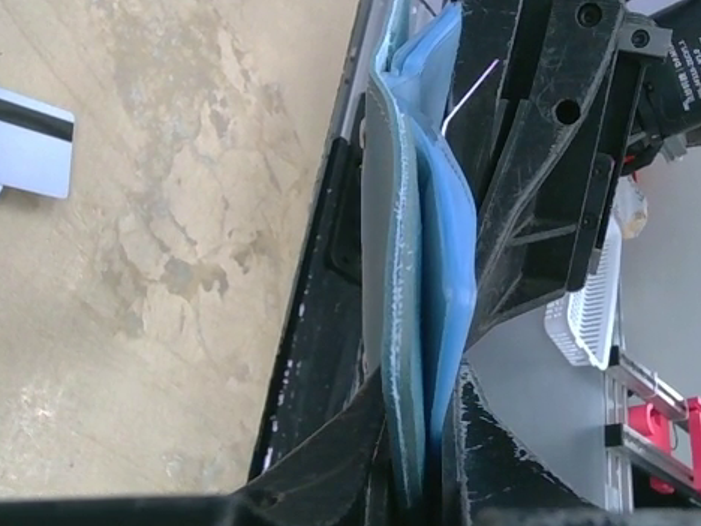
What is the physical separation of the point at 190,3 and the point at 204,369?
0.275m

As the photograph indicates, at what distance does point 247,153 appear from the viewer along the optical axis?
0.510 metres

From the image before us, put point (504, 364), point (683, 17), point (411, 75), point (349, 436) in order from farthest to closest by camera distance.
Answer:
point (504, 364)
point (683, 17)
point (411, 75)
point (349, 436)

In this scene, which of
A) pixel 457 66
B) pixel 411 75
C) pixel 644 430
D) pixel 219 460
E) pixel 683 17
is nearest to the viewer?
pixel 411 75

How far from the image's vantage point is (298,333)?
494mm

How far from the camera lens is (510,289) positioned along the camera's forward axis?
0.197 m

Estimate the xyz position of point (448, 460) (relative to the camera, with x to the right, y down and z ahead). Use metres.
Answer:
(0.013, 0.026, 0.084)

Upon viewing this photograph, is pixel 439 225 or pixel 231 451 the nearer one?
pixel 439 225

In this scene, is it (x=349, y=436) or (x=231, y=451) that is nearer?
(x=349, y=436)

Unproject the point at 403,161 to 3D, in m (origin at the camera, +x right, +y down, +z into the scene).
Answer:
(0.009, -0.016, 0.102)

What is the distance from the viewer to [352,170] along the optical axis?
57.9cm

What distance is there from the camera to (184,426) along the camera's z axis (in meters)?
0.416

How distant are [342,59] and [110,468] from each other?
416 millimetres

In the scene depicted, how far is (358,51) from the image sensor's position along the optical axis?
25.46 inches

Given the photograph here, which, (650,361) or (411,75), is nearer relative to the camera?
(411,75)

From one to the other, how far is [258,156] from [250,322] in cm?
13.3

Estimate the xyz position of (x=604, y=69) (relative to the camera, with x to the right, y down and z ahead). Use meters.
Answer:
(0.078, -0.060, 0.188)

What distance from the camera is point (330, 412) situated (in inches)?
19.32

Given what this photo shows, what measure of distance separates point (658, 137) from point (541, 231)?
5.08 inches

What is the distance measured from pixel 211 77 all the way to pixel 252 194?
3.66 inches

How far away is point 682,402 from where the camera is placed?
0.977 meters

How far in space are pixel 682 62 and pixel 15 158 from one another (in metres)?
0.337

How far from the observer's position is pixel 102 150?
427 mm
